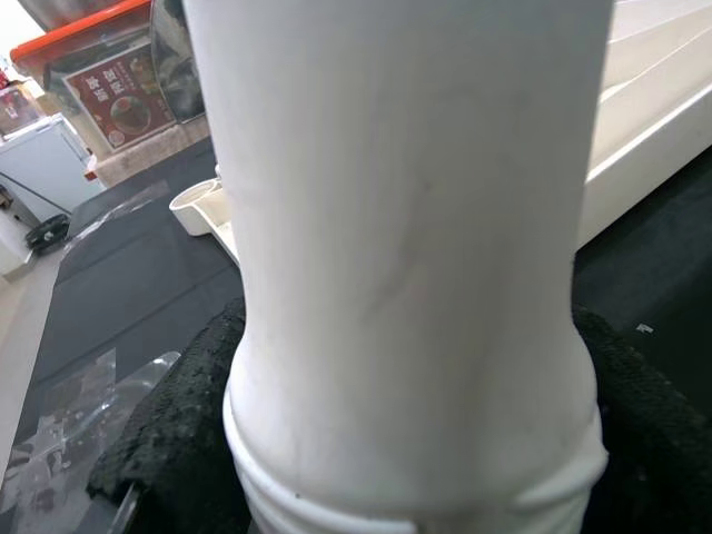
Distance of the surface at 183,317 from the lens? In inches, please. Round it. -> Approx. 14 in.
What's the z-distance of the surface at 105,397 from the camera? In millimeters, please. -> Approx. 309 mm.
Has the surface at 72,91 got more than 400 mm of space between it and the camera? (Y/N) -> Y.
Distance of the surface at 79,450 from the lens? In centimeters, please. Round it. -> Approx. 28 cm.
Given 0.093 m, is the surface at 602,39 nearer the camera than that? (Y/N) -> Y.
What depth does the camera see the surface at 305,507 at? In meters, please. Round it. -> Approx. 0.06 m.
